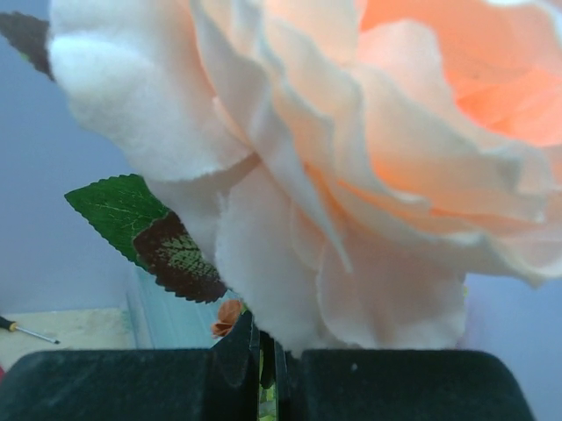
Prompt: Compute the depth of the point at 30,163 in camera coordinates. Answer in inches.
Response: In this image, the depth of the point at 30,163 is roughly 26.9 in.

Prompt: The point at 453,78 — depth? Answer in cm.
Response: The camera sees the point at 453,78 at a depth of 8.2 cm.

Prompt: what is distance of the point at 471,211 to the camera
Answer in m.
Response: The camera sees the point at 471,211 at a depth of 0.082 m.

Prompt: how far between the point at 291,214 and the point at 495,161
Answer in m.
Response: Measured point to point, the point at 291,214 and the point at 495,161 are 0.043 m apart.

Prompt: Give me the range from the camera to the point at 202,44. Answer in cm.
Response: The distance between the lens and the point at 202,44 is 8.0 cm.

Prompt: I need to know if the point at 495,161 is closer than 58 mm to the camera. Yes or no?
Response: No

